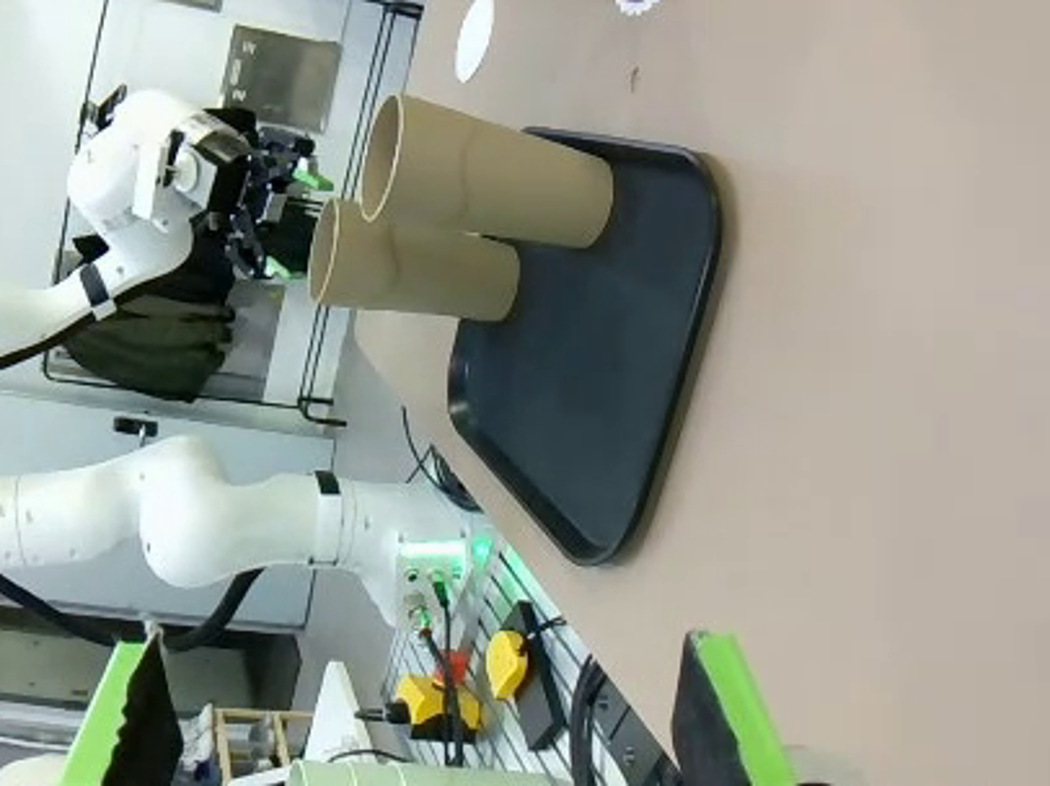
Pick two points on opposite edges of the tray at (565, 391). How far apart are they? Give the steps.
True size: about 26.4 cm
Opposite edges: (528, 507), (639, 144)
Size in the image = sqrt((639 - 528)^2 + (507 - 144)^2) = 380 px
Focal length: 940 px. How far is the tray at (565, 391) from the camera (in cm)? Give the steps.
Depth = focal length * true size / size in the image = 940 * 26.4 / 380 = 65.3 cm
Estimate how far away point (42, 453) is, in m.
4.221
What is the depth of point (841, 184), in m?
0.407
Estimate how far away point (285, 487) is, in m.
1.067
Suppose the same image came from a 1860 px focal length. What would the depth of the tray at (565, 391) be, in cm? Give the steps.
Depth = focal length * true size / size in the image = 1860 * 26.4 / 380 = 129.2 cm
